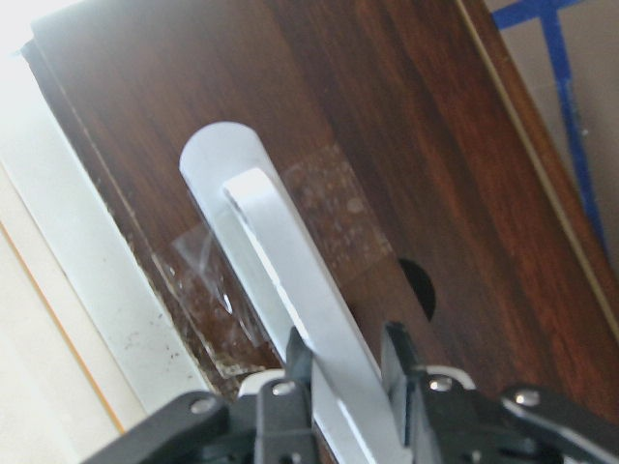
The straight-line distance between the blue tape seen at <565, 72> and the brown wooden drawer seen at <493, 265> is nine centimetres.
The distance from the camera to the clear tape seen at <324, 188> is eighteen centimetres.
